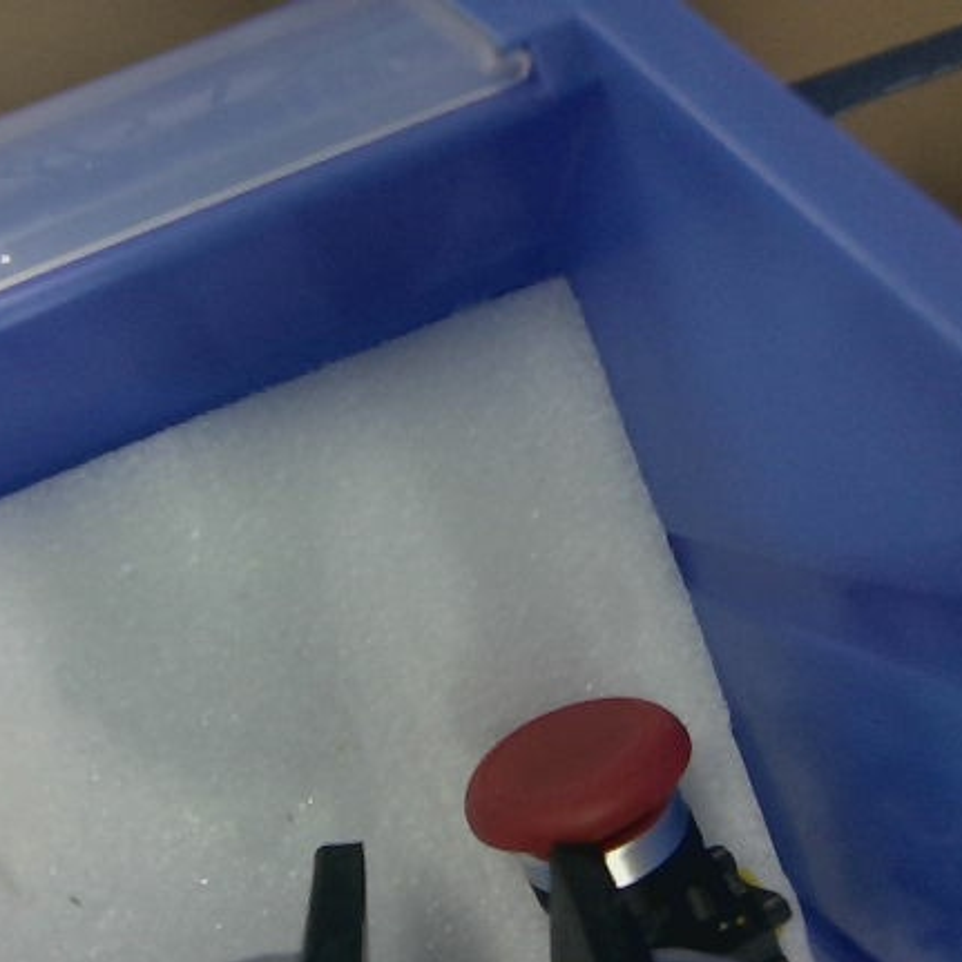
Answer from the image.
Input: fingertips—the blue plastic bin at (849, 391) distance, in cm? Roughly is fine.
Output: Around 10 cm
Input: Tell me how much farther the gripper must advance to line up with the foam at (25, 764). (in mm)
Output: Around 24 mm
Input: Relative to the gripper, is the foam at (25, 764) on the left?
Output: Yes
